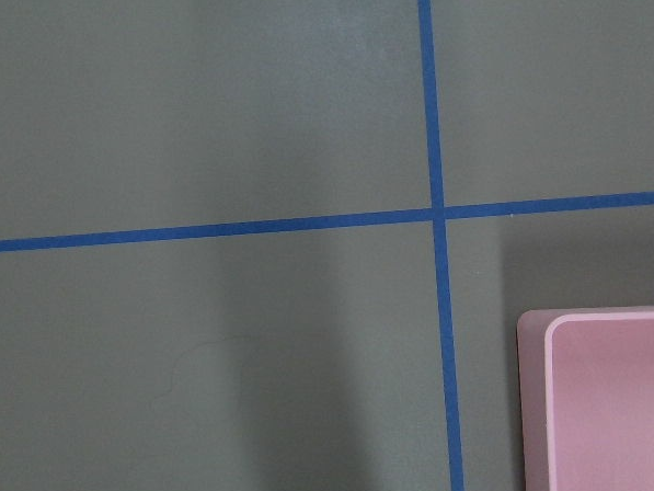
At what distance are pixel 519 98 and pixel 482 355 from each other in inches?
8.06

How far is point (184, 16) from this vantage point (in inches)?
16.93

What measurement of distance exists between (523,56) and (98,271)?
1.285 feet

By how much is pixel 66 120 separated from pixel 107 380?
0.228 m

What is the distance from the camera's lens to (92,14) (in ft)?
1.442

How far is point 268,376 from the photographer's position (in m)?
0.416

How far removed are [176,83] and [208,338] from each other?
21.6 cm

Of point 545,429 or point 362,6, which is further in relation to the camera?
point 362,6

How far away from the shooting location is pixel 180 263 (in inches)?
16.79

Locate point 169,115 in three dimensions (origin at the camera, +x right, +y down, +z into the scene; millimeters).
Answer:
(-134, -110, 430)

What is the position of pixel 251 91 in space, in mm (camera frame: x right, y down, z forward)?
(-63, -128, 422)

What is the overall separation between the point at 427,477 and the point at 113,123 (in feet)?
1.284

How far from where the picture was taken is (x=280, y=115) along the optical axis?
0.419m

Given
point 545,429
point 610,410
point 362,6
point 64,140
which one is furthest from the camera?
point 64,140

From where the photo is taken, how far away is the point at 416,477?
0.401m

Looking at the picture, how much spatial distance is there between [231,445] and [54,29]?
0.390m

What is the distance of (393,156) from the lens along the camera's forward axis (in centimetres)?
40.8

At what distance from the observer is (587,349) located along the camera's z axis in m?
0.385

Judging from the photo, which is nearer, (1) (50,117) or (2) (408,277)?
(2) (408,277)

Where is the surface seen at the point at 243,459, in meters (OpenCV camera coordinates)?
(-0.068, 0.176, 0.417)

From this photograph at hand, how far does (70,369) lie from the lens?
17.16 inches

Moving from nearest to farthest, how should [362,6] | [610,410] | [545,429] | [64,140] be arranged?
[545,429], [610,410], [362,6], [64,140]
